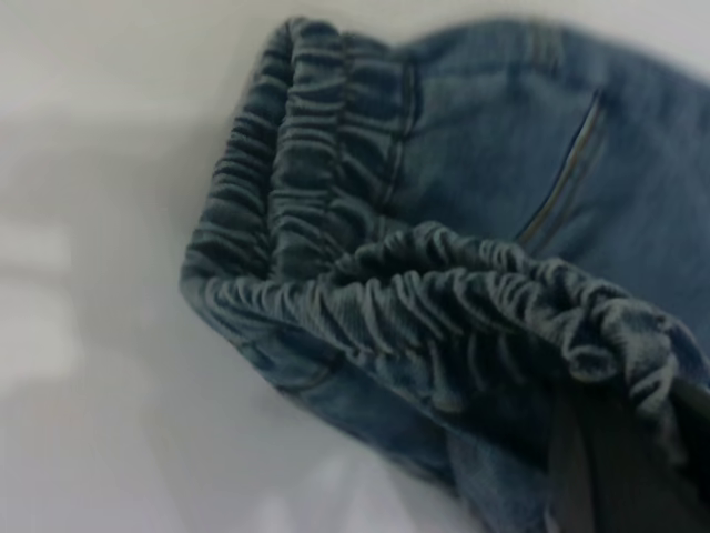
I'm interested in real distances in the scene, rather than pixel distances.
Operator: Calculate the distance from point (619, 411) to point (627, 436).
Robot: roughly 8 millimeters
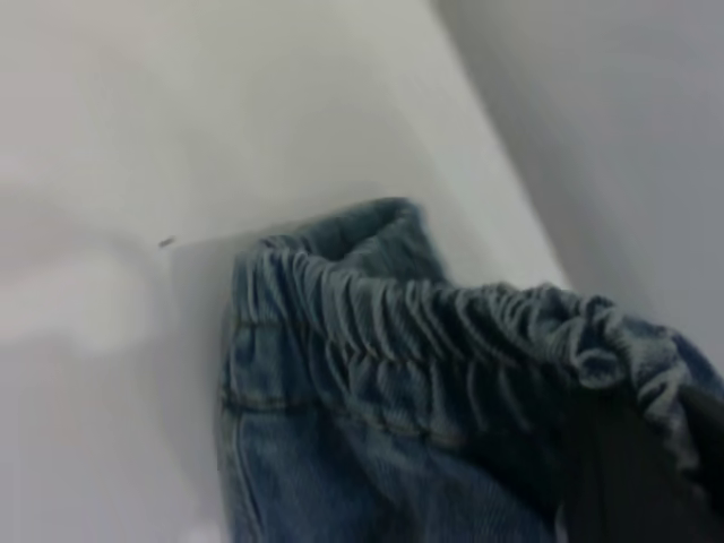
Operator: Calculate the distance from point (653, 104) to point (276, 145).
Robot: roughly 249 millimeters
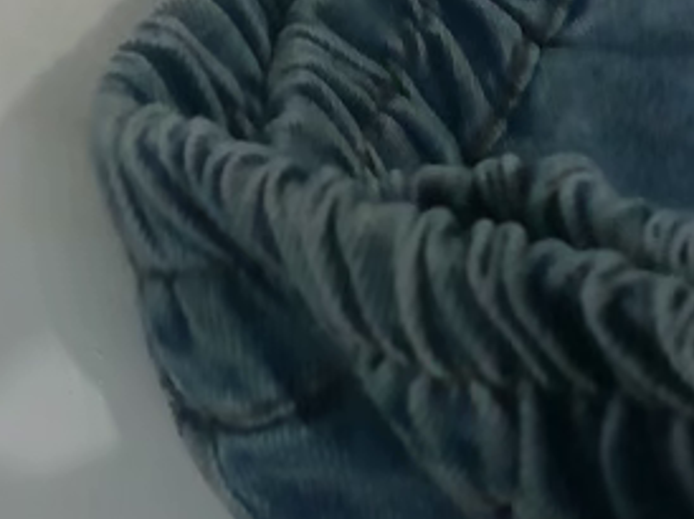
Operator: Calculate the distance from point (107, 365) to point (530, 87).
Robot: roughly 86 millimeters
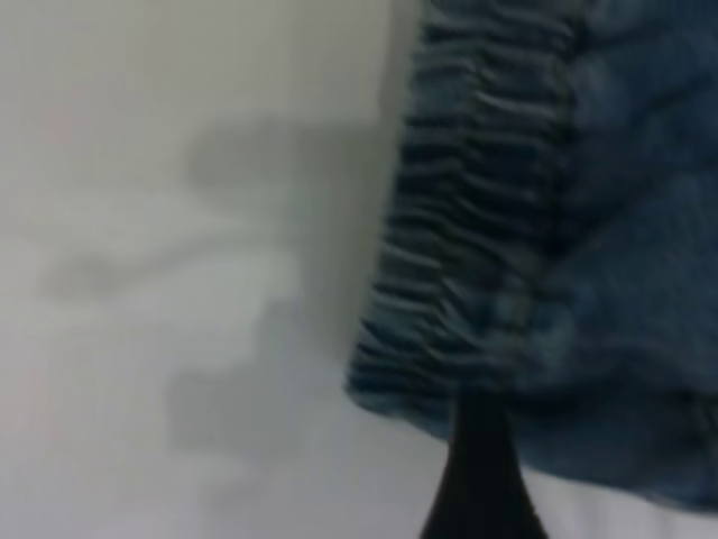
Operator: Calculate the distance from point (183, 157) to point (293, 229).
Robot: roughly 45 millimeters
